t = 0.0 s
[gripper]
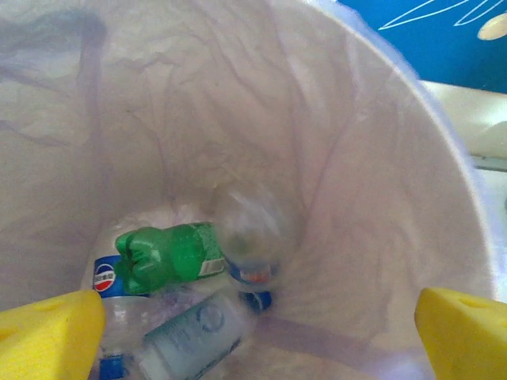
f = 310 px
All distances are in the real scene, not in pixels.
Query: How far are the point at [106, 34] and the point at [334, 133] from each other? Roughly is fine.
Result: 6 inches
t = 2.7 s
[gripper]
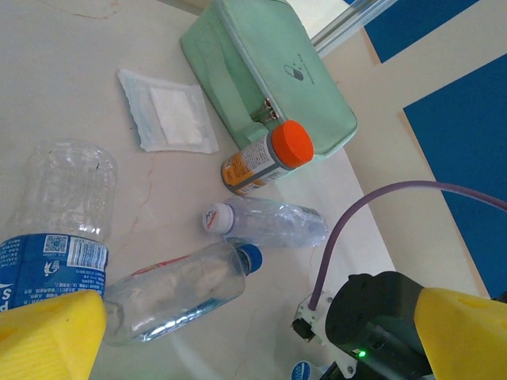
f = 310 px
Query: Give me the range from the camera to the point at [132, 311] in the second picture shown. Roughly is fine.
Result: 8 inches
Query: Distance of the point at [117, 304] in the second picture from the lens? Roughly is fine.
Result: 8 inches
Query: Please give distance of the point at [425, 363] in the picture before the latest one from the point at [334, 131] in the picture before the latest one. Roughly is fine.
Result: 5 inches
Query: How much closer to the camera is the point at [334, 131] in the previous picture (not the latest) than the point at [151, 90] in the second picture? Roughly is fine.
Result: 6 inches
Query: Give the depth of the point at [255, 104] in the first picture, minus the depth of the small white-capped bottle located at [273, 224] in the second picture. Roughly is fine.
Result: -5 inches
